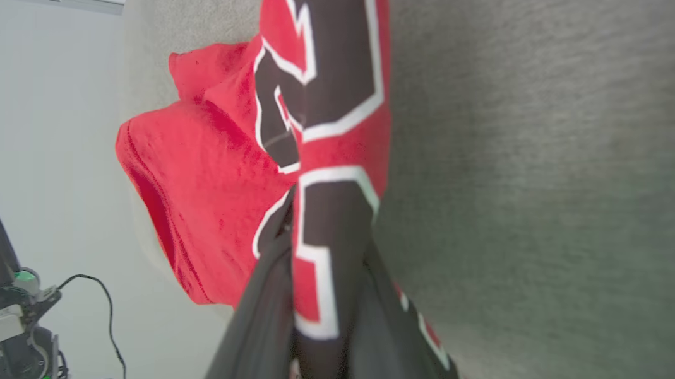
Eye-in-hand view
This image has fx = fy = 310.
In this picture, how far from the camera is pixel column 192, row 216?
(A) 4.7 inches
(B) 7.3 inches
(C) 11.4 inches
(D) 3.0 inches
(B) 7.3 inches
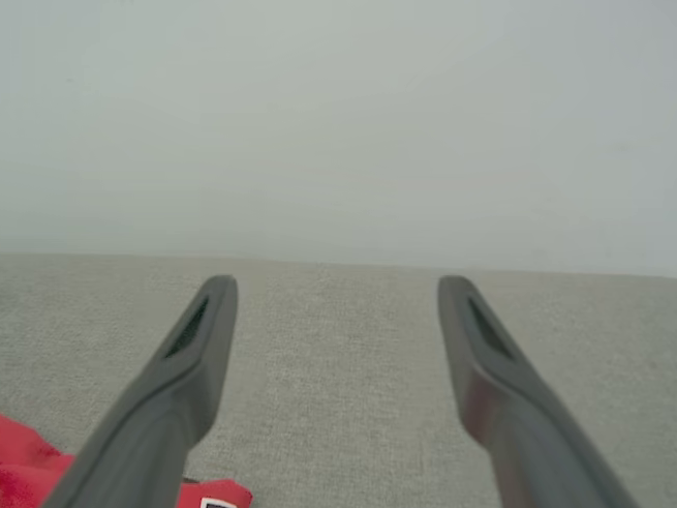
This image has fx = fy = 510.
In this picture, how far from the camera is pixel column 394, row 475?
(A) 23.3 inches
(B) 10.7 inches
(B) 10.7 inches
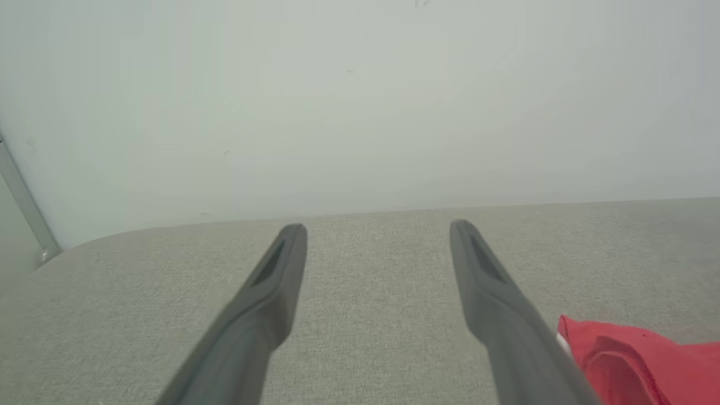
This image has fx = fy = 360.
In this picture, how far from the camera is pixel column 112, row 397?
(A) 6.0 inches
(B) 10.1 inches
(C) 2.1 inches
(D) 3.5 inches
(B) 10.1 inches
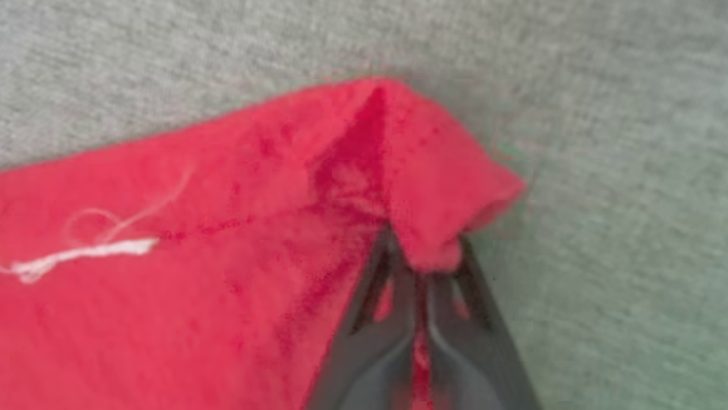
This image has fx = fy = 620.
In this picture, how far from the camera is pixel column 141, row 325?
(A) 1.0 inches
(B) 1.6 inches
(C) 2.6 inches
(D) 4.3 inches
(D) 4.3 inches
